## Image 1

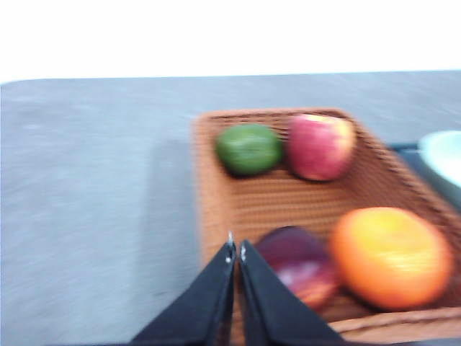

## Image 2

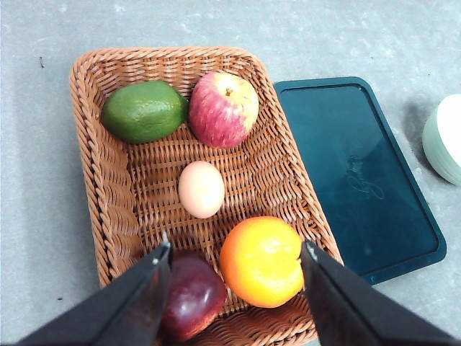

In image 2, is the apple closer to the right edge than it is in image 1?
No.
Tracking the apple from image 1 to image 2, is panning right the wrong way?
Yes.
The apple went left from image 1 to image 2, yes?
Yes.
